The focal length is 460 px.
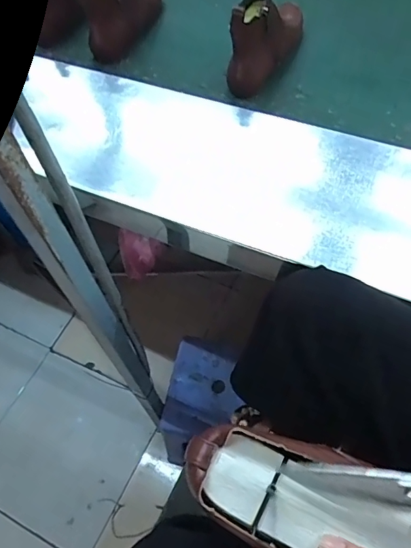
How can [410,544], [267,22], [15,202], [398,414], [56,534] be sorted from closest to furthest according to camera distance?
[410,544] < [15,202] < [398,414] < [267,22] < [56,534]

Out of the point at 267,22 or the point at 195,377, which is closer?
the point at 267,22

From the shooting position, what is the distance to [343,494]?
30.6 cm

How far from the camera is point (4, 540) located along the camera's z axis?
111.7 cm

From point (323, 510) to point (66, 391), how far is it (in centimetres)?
110.1

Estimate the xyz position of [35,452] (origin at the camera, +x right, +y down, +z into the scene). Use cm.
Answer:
(-44.3, 46.6, 121.8)

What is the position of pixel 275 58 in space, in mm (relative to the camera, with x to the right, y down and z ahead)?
(113, -349, 729)

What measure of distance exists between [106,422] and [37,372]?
267 mm

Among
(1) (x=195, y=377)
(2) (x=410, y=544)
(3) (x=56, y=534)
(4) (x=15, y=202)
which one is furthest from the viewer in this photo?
(3) (x=56, y=534)

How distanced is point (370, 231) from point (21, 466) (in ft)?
3.556

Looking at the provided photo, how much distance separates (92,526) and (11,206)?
3.173 feet

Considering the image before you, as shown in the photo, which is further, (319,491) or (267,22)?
(267,22)

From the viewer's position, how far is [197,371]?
1.017m

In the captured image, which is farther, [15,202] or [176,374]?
[176,374]

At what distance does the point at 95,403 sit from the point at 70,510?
0.259m

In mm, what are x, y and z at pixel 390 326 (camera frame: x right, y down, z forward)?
(193, 55, 472)

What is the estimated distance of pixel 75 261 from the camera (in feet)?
1.683

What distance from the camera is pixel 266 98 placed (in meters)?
0.740

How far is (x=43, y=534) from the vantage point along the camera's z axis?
1113 millimetres

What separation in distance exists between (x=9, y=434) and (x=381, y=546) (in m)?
1.173

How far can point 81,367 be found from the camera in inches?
52.37

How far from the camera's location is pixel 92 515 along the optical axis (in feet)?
3.689

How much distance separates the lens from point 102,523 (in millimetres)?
1115
